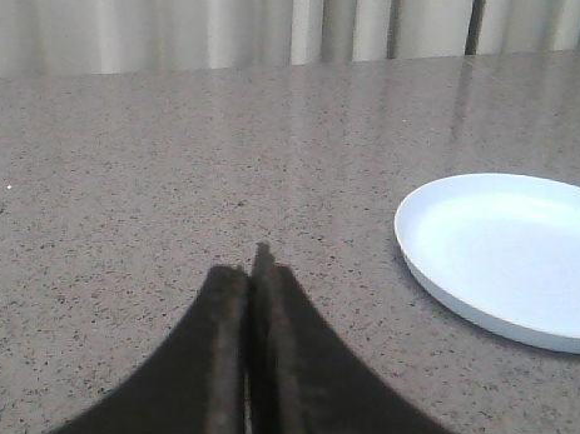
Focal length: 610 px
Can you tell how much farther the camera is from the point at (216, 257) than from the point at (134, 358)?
8 centimetres

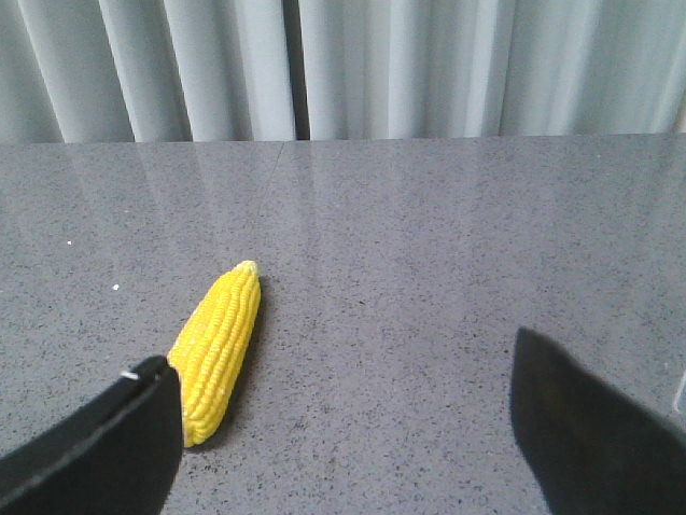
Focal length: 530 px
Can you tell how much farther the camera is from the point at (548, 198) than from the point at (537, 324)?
16 centimetres

